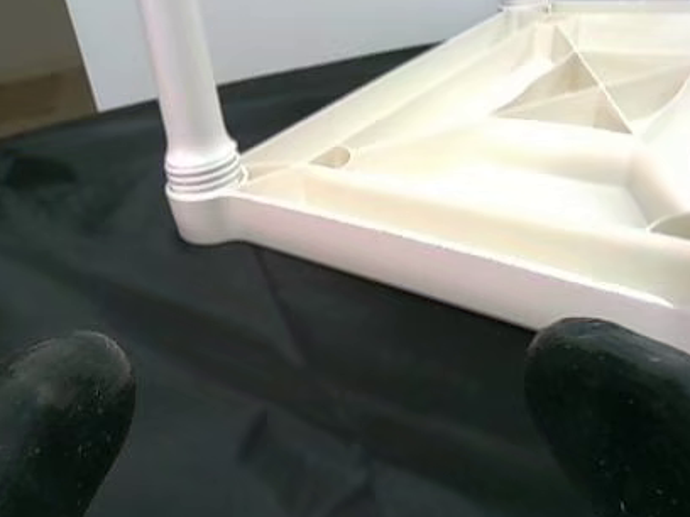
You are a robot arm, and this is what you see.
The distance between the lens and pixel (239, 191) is 0.369 m.
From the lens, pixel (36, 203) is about 0.438 m away.
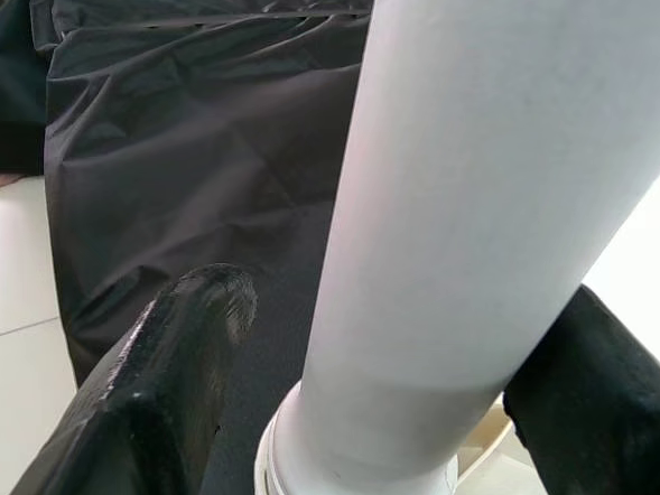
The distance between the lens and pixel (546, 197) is 0.052 m.
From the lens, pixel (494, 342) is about 0.064 m away.
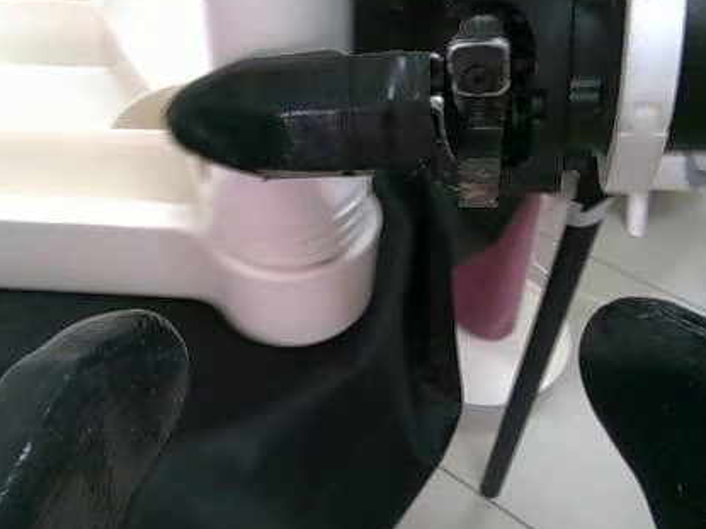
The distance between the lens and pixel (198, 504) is 0.157 m.
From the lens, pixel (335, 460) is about 0.186 m away.
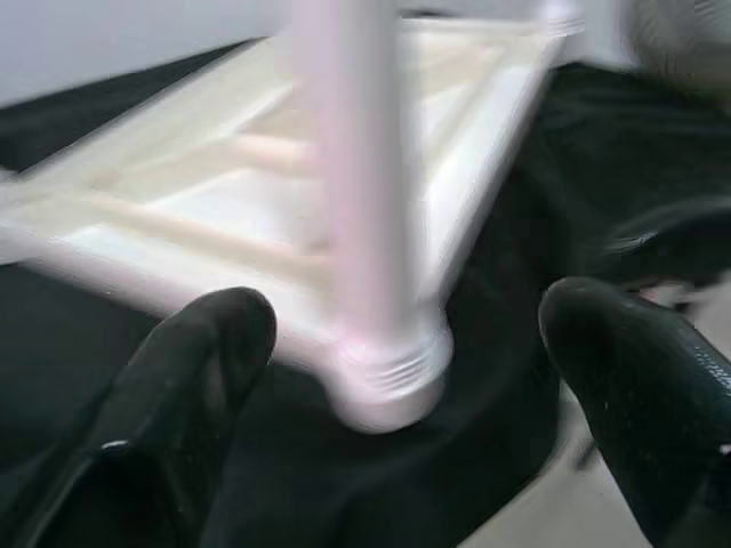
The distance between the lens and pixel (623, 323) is 0.074 m.
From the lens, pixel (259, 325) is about 0.095 m away.
